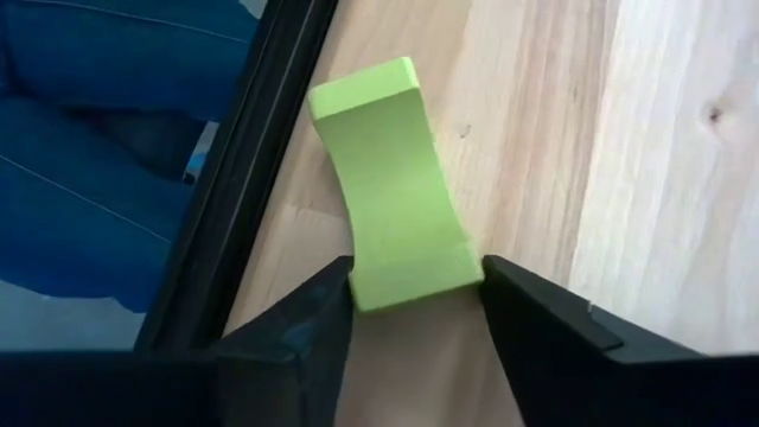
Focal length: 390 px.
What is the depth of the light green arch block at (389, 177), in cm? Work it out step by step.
Real size ≈ 5.8 cm
Opposite edges: (362, 70), (421, 297)
Size in the image = √((421 − 362)² + (297 − 70)²) = 235 px
Distance = focal length × real size ÷ size in the image = 390 × 5.8 ÷ 235 = 9.6 cm
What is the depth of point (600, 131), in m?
0.111
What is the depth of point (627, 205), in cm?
10.5
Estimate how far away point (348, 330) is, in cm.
9.6
